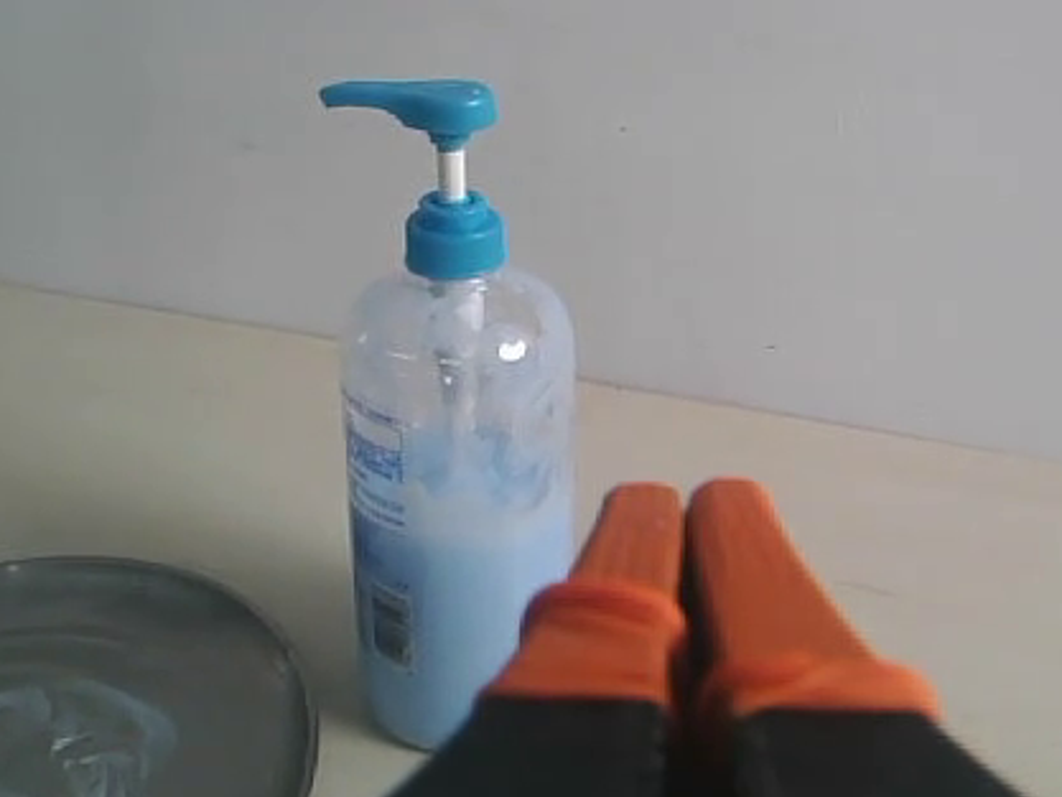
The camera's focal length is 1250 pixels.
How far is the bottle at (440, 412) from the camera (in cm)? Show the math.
Physical size ~ 8.3 cm
Edges: (343, 419), (575, 404)
Apparent size = sqrt((575 - 343)**2 + (419 - 404)**2) = 232 px
Distance = focal length * physical size / apparent size = 1250 * 8.3 / 232 = 44.7 cm
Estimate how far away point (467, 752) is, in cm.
7.4
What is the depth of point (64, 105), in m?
0.768
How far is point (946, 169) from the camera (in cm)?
64.0
